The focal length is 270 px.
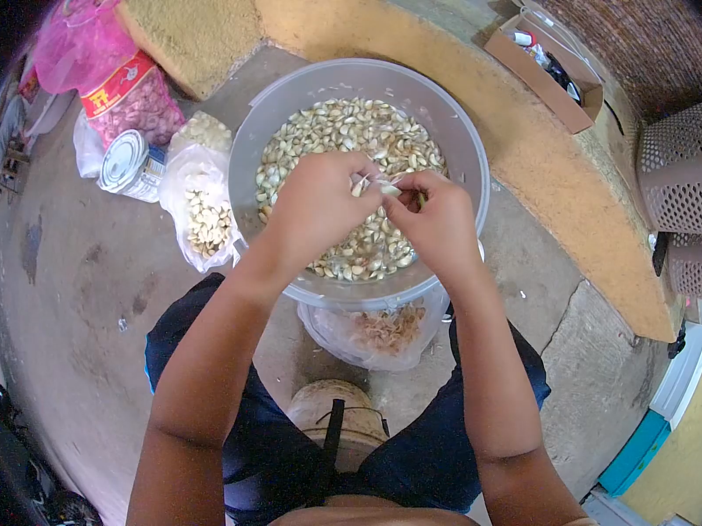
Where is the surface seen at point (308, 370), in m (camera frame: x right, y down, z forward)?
(-0.127, 0.307, 0.728)

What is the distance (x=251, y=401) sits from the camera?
32.4 cm

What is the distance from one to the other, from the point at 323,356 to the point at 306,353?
0.155 feet

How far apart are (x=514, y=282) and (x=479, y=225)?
1.247 feet

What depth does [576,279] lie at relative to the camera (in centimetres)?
82.5

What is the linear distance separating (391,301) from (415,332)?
13.2 centimetres

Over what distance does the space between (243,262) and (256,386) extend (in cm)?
21.5

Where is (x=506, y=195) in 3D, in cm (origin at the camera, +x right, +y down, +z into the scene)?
(49.9, -22.3, 75.6)

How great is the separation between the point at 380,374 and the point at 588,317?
3.106 ft

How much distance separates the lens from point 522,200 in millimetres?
749

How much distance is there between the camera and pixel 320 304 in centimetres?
51.8

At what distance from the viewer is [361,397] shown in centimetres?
64.9

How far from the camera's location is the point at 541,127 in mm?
439

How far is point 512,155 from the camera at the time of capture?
601 mm

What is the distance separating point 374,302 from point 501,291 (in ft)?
1.595

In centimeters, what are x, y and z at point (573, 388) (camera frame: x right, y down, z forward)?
(96.8, 55.5, 79.2)

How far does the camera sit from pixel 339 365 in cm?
73.4

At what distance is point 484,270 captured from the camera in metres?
0.214
